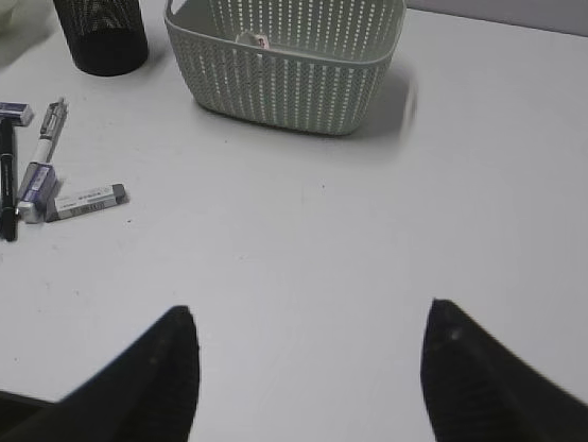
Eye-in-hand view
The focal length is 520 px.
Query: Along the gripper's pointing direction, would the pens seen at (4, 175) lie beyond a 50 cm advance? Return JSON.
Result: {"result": false}
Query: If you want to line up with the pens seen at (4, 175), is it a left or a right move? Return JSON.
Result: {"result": "left"}
